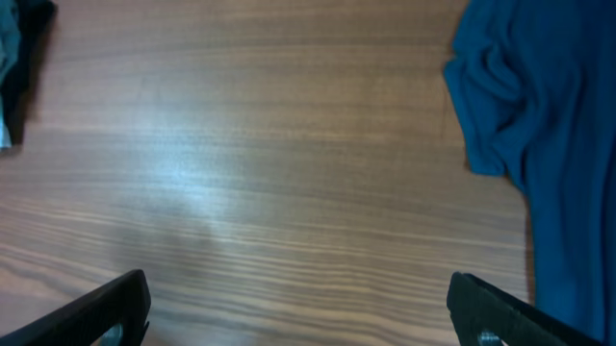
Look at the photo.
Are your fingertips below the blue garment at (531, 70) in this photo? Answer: yes
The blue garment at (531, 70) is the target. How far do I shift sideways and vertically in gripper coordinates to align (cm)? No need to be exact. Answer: 27 cm to the right, then 3 cm up
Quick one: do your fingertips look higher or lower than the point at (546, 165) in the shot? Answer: lower
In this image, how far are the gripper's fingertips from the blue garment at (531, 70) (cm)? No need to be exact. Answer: ~42 cm
